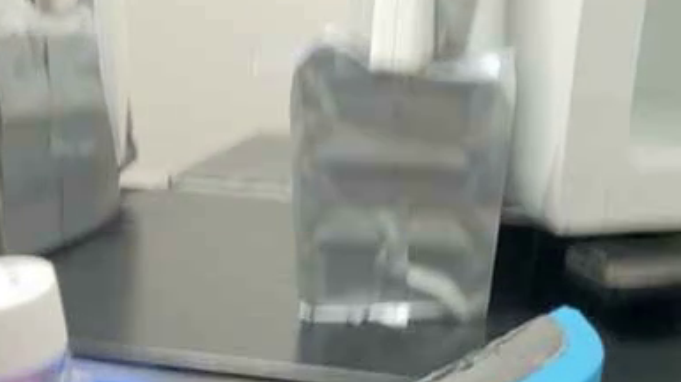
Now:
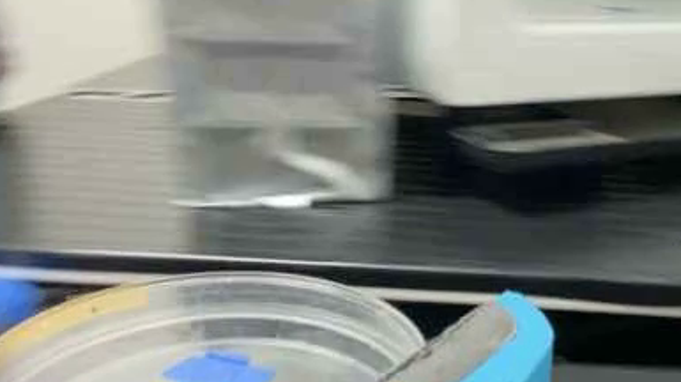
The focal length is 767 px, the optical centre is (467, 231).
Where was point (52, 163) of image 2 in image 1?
[171, 259]
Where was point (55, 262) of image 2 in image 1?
[181, 367]
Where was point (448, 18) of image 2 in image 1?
[564, 147]
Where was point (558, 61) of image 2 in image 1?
[666, 189]
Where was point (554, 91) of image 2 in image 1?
[661, 217]
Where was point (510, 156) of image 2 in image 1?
[621, 285]
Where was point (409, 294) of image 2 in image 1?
out of view
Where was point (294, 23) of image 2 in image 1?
[420, 148]
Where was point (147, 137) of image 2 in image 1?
[256, 234]
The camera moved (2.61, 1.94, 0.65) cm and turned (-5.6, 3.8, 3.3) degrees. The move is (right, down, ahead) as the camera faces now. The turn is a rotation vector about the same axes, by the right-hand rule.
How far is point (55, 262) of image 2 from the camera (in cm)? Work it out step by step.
Match in image 1: (181, 367)
Lens distortion: small
Corrected for the turn = (181, 367) rotated by (5.6, -3.8, -3.3) degrees = (132, 311)
Parallax in x = 132 - 55 = 77 px
Pixels from centre = 132 - 467 = -335 px
Depth = (focal length * move right - pixels from centre * move ahead) / parallax = (767 * 2.61 - (-335) * 0.65) / 77 = (2001.87 - (-217.75)) / 77 = 2219.62 / 77 = 28.8 cm
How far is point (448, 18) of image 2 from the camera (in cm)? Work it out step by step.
Match in image 1: (564, 147)
Lens distortion: small
Corrected for the turn = (564, 147) rotated by (5.6, -3.8, -3.3) degrees = (507, 67)
Parallax in x = 507 - 448 = 59 px
Pixels from centre = 507 - 467 = 40 px
Depth = (focal length * move right - pixels from centre * move ahead) / parallax = (767 * 2.61 - 40 * 0.65) / 59 = (2001.87 - 26) / 59 = 1975.87 / 59 = 33.5 cm
